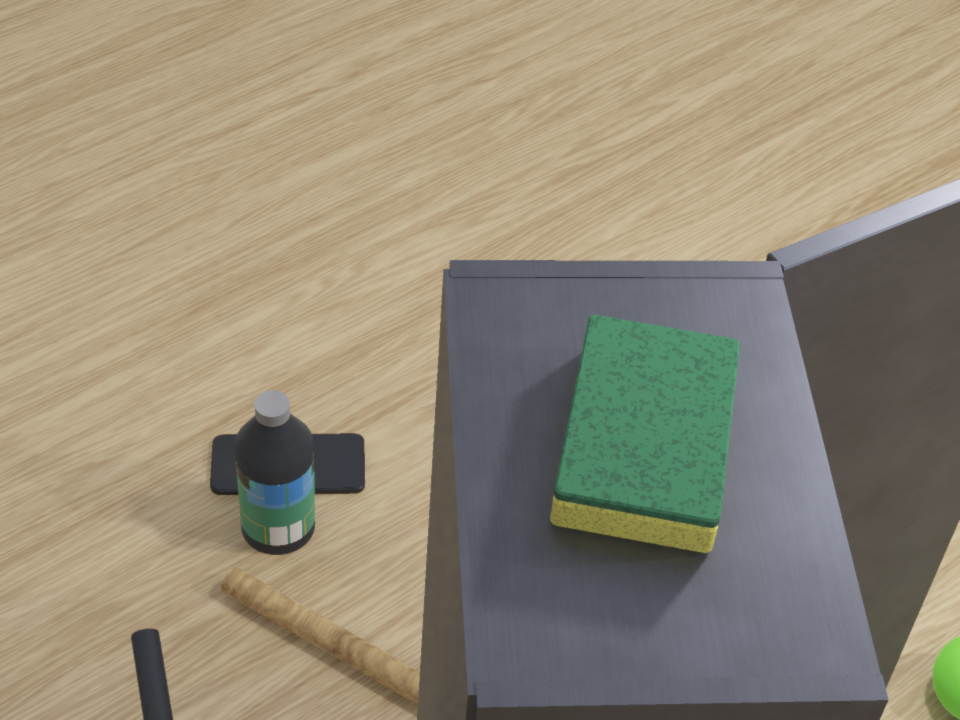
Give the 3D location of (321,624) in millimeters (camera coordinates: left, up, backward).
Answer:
(137, -229, -1476)

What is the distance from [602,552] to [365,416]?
946mm

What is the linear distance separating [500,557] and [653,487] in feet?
0.238

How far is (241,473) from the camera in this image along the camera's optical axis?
148.8 cm

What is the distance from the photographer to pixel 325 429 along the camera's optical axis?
165.7 centimetres

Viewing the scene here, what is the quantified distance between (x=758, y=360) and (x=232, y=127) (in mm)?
1234

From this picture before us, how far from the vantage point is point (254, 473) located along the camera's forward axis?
1471mm

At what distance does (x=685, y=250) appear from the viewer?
1.858 m

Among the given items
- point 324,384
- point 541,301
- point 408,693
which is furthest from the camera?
point 324,384

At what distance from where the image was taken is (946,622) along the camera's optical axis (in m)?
1.546

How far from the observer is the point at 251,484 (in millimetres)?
1485

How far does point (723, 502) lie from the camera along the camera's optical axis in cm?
76.3

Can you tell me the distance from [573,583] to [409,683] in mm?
743

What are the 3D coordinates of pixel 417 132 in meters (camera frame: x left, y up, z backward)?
(0.072, 0.263, -1.966)

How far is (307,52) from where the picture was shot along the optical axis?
2.055 meters

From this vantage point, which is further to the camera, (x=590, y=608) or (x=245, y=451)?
(x=245, y=451)

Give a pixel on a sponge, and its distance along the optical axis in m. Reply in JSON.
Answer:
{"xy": [648, 434], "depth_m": 0.755}

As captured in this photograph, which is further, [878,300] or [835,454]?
[835,454]
